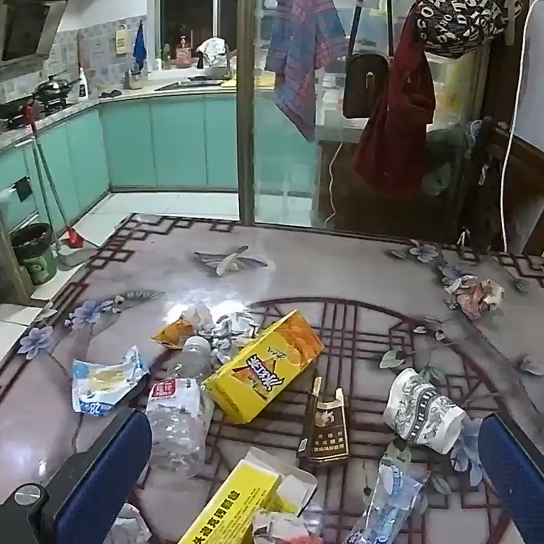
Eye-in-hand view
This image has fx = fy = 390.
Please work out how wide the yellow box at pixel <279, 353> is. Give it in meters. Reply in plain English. The yellow box at pixel <279, 353> has a width of 0.060 meters.
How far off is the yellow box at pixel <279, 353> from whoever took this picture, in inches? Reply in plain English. The camera sees the yellow box at pixel <279, 353> at a depth of 16.4 inches.
